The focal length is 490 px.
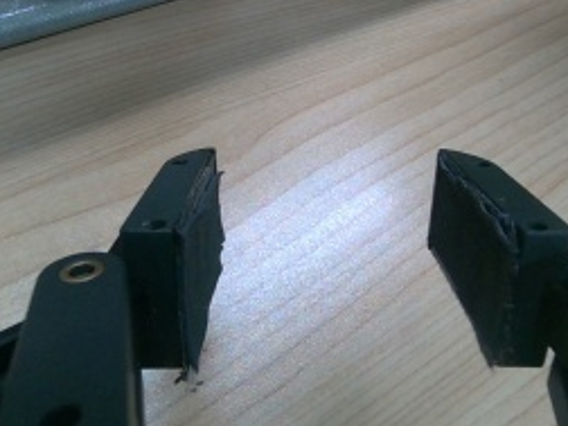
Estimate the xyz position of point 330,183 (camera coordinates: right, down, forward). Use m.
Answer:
(0.015, -0.010, 0.162)

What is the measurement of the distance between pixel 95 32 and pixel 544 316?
169 millimetres

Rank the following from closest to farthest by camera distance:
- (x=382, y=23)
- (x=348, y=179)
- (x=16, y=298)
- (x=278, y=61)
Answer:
(x=16, y=298) → (x=348, y=179) → (x=278, y=61) → (x=382, y=23)

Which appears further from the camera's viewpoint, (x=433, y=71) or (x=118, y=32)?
(x=433, y=71)

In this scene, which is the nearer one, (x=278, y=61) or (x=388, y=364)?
(x=388, y=364)

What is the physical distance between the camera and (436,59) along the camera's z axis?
201 mm

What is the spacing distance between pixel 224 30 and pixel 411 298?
0.122 metres

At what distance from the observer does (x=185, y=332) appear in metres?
0.082

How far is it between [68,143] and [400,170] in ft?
0.360

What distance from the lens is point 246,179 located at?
0.518 feet

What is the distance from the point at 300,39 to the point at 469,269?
13.1 cm

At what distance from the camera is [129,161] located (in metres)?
0.153

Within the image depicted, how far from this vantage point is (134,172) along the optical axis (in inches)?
5.98

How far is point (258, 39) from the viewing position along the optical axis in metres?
0.189

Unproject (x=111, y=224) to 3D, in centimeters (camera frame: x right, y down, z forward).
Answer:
(-5.0, 0.3, 14.3)

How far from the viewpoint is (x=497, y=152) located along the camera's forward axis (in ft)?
0.600

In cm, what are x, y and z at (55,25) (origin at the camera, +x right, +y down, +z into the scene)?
(-8.1, -6.6, 17.1)

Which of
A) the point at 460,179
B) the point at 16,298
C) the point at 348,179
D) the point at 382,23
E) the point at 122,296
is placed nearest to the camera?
the point at 122,296

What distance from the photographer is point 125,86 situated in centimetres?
16.7

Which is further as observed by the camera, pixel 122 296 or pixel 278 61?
pixel 278 61

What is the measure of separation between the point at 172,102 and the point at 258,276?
0.225 ft

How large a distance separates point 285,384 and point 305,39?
0.432 ft

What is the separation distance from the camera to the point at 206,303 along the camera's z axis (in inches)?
3.70
